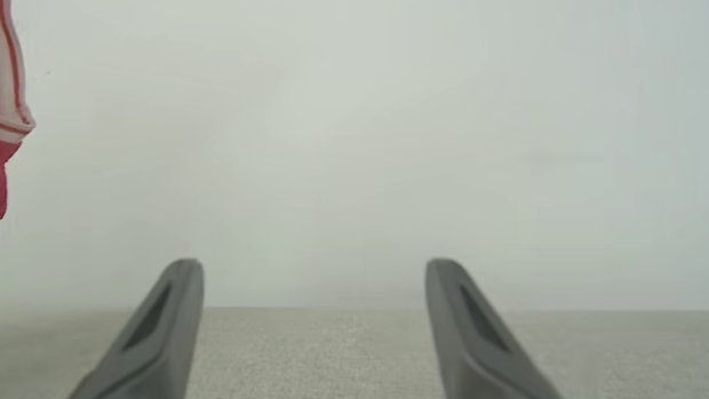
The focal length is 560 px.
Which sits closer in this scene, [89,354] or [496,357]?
[496,357]

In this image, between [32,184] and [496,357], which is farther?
[32,184]

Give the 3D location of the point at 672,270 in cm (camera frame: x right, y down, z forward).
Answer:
(33.0, 7.4, 59.9)

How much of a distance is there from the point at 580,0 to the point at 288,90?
0.929ft

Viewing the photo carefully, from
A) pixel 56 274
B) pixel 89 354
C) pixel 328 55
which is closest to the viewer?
pixel 89 354

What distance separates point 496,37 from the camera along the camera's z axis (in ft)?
1.797

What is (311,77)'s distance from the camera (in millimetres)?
575

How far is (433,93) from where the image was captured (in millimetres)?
569

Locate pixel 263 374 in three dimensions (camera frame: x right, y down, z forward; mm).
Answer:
(-60, 115, 356)

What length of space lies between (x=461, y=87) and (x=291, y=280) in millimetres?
284

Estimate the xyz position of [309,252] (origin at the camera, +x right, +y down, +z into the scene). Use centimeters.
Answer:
(-5.2, 6.0, 63.7)

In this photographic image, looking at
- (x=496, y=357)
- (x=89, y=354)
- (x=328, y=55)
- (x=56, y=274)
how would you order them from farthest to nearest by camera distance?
(x=56, y=274), (x=328, y=55), (x=89, y=354), (x=496, y=357)

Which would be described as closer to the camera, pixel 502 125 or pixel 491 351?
pixel 491 351

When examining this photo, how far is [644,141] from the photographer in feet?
1.848

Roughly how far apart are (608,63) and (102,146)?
532 millimetres

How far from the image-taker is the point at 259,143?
60.3 cm

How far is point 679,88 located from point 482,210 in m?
0.210

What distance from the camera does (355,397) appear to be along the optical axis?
1.077 feet

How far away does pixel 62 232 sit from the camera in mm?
664

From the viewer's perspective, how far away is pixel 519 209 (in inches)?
23.48

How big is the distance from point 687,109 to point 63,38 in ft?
2.072

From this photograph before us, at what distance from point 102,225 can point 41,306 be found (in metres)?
0.161

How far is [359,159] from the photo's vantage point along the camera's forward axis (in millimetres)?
597
